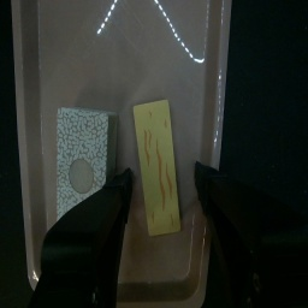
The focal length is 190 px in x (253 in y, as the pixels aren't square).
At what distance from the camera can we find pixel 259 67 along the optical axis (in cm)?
13.8

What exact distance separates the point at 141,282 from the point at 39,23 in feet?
0.570

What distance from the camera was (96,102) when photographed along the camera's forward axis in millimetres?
145

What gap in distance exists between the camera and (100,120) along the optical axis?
0.406 ft

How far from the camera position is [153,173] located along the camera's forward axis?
0.460 feet

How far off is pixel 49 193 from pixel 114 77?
0.088 meters

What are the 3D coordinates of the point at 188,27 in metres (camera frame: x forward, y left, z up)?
(0.137, -0.024, 0.069)

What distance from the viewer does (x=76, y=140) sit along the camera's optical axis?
0.126 meters

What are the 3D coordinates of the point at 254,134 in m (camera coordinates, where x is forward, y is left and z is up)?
(0.142, -0.075, 0.011)

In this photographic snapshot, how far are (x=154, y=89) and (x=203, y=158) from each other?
0.054 m

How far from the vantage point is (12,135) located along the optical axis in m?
0.153

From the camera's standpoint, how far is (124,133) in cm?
14.7

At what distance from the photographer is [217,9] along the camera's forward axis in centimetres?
13.3

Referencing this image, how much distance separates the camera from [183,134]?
0.474ft

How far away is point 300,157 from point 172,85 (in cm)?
10.5

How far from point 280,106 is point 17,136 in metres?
0.207

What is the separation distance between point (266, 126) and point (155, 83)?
87 mm

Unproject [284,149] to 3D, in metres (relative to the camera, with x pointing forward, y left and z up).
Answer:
(0.142, -0.098, 0.002)
